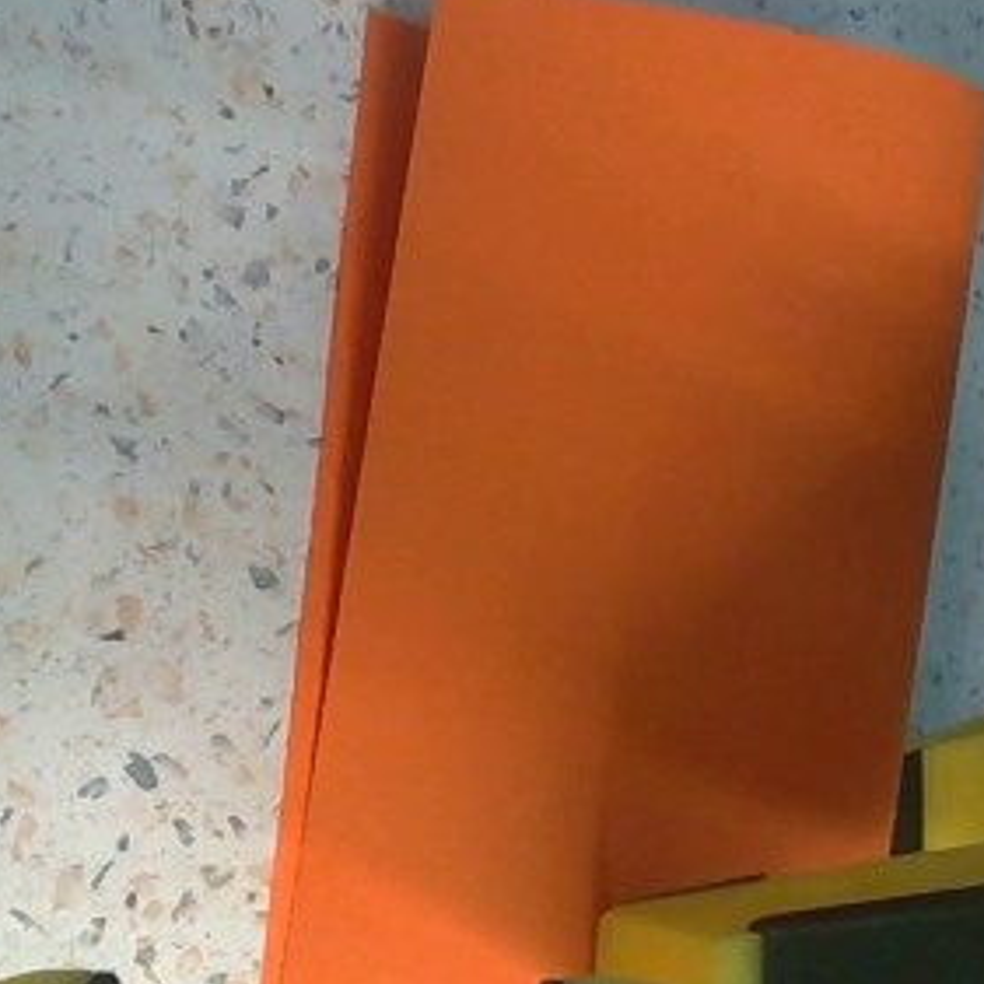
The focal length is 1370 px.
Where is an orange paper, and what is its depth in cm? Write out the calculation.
Position in the image: (635, 537)
Edge pixels: (301, 670), (898, 754)
Apparent size = √((898 − 301)² + (754 − 670)²) = 603 px
True size ≈ 8.0 cm
Depth = focal length × true size ÷ apparent size = 1370 × 8.0 ÷ 603 = 18.2 cm
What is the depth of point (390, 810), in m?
0.168
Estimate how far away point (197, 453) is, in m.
0.155
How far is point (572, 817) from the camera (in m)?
0.171
